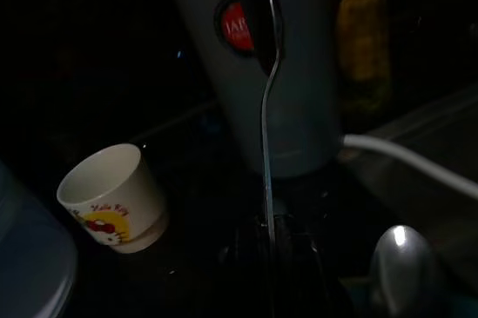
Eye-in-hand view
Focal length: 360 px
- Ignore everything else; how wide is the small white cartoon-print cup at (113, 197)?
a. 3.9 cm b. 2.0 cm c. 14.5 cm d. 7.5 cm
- d
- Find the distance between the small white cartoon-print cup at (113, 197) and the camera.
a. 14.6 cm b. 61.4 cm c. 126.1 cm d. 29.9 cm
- d
